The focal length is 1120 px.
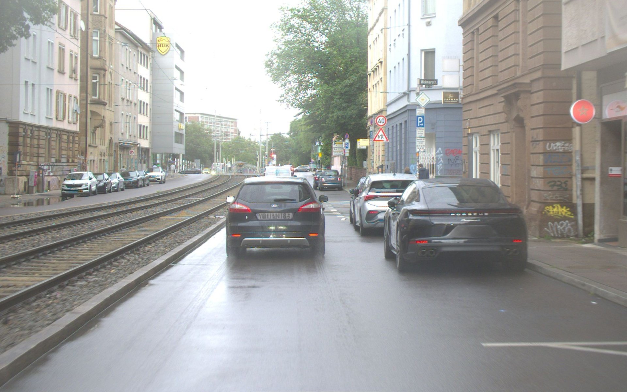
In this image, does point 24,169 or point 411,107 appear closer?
point 411,107

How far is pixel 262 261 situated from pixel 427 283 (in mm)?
3879

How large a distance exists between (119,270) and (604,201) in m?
13.2

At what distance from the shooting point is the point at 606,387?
26.2 ft

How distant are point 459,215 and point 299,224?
384 centimetres

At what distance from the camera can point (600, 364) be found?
894 centimetres

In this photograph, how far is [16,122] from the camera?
227 feet

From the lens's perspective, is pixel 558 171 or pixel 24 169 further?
pixel 24 169

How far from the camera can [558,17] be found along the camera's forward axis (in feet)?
84.5

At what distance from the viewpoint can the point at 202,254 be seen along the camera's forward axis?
2029 cm

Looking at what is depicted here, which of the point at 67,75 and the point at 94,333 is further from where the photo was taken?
the point at 67,75

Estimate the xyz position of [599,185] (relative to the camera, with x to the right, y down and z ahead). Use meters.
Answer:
(6.66, -0.15, 25.92)

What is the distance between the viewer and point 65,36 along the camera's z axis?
7859cm

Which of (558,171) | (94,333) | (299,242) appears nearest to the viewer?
(94,333)

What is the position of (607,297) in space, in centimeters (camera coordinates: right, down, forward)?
(356, 126, 1346)

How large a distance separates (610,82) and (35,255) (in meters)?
11.8

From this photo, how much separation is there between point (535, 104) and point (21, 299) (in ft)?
57.8

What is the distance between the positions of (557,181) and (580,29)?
4.65m

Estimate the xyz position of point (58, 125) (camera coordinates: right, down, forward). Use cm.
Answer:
(-1732, -451, 7654)

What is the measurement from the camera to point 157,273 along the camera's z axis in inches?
633

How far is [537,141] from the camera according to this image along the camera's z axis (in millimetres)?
27293

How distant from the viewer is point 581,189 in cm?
2585

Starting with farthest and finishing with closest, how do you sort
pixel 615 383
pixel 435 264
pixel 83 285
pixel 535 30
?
pixel 535 30
pixel 435 264
pixel 83 285
pixel 615 383
